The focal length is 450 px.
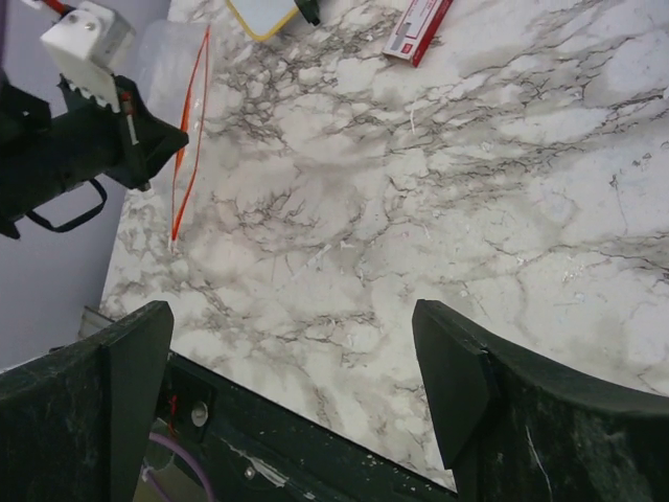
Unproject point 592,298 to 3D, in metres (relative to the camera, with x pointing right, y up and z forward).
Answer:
(0.176, -0.032, 0.315)

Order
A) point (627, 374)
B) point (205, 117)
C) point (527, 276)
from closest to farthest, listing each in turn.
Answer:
point (627, 374) → point (527, 276) → point (205, 117)

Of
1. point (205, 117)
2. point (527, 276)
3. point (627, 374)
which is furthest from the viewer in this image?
point (205, 117)

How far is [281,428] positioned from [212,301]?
0.184m

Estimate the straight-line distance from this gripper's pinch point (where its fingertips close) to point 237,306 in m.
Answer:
0.400

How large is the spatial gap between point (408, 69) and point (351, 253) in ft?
0.612

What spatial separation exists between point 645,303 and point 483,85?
0.212 m

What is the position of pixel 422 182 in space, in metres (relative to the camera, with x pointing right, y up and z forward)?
(0.079, 0.061, 0.411)

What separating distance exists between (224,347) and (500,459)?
48.3 centimetres

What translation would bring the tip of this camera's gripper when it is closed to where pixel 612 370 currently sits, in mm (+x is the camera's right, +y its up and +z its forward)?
(195, -59, 153)

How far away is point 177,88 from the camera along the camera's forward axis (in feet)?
2.323

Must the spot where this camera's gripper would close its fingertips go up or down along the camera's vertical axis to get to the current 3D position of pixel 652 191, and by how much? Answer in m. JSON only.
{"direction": "up", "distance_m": 0.058}

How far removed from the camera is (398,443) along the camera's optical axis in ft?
1.250

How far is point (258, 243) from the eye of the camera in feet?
1.737

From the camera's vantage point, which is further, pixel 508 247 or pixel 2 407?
pixel 508 247

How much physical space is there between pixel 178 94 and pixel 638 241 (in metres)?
0.643

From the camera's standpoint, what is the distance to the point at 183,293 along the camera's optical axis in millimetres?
602

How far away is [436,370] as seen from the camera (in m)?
0.126

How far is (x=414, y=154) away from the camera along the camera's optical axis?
42.1cm

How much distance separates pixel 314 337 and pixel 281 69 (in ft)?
1.087

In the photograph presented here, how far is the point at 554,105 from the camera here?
1.159ft

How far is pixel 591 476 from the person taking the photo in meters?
0.060

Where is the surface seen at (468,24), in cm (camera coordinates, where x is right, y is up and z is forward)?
(12.0, 20.3, 41.1)

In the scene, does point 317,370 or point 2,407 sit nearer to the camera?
point 2,407

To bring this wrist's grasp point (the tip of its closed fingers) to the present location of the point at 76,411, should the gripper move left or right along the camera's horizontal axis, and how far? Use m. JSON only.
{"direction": "left", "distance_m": 0.036}

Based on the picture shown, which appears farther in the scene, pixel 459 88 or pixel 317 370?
pixel 317 370

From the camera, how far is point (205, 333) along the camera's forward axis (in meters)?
0.561
